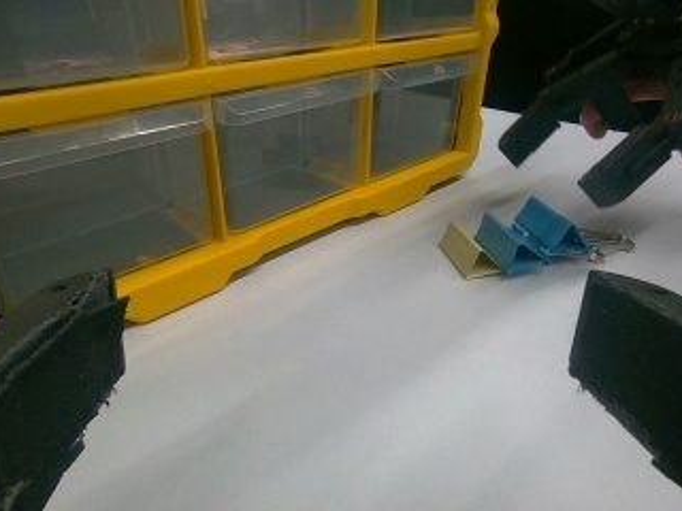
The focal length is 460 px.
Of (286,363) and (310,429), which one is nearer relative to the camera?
(310,429)

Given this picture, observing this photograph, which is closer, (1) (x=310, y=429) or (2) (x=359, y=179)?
(1) (x=310, y=429)

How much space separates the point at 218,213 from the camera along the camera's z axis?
0.26 meters

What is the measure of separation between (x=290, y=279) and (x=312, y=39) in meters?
0.14

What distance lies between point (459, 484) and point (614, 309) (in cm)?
12.0

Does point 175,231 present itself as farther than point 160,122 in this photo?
Yes

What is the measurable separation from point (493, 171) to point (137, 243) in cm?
33.0

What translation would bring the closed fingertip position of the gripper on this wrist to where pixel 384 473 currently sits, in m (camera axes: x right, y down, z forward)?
(0.016, 0.074, 0.060)

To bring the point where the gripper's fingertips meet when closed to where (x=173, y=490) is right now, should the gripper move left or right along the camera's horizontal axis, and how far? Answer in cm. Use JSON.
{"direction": "left", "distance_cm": 6.1}

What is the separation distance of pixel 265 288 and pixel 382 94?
0.513ft

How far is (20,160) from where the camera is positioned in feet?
0.57

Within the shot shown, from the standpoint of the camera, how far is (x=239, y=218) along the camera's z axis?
273 mm

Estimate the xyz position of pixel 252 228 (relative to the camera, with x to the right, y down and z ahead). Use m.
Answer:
(-0.055, -0.016, 0.283)

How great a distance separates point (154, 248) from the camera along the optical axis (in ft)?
0.80

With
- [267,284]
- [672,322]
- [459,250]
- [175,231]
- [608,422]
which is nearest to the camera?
[672,322]

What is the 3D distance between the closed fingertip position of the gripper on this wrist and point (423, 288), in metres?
0.17

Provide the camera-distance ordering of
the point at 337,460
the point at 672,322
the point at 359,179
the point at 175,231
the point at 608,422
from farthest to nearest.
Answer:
1. the point at 359,179
2. the point at 175,231
3. the point at 608,422
4. the point at 337,460
5. the point at 672,322

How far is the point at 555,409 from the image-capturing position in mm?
204

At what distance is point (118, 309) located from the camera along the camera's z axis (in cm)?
8.9

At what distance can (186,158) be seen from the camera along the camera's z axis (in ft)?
0.77

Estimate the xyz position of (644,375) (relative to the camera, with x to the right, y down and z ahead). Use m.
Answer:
(0.046, 0.018, 0.074)

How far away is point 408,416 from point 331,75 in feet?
0.64

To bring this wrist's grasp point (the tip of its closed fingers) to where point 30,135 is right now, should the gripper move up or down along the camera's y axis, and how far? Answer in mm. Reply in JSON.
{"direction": "up", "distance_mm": 56}

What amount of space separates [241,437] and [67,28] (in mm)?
180

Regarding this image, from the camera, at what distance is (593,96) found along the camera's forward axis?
0.992ft

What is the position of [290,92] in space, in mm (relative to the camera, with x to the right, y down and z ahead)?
(-28, -90, 254)

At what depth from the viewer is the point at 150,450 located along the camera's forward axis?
177mm
